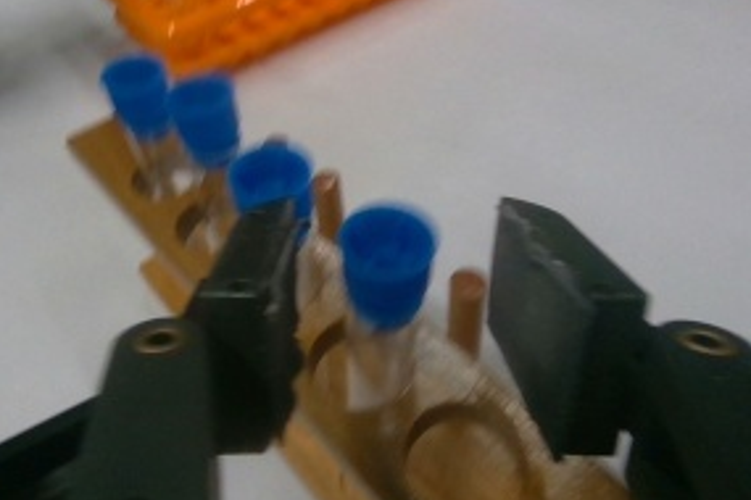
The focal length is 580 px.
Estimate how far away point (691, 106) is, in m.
0.302
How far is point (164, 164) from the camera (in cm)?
16.1
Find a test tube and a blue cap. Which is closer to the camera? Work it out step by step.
Test tube: pixel (135, 82), depth ≈ 14.4 cm
Blue cap: pixel (388, 238), depth ≈ 9.9 cm
Depths: 9.9 < 14.4
Closer: blue cap
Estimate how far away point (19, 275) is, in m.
0.277
